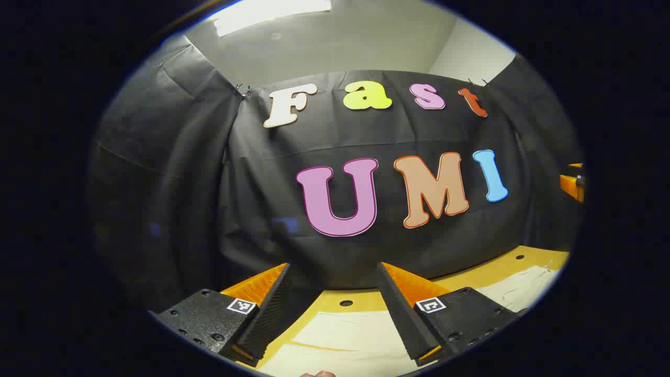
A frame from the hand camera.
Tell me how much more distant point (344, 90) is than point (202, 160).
6.1 inches.
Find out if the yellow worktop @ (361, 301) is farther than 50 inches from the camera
No.
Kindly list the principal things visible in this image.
Coloured letters, black cloth, gripper jaws, square markers, table, ceiling light
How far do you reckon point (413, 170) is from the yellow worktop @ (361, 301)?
24.9 inches.
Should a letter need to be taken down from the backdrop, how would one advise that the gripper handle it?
Grip its edges gently and avoid pulling the cloth.
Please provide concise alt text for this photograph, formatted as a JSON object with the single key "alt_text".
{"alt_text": "Fisheye view past two gripper jaws towards colourful letters mounted on a black cloth backdrop."}
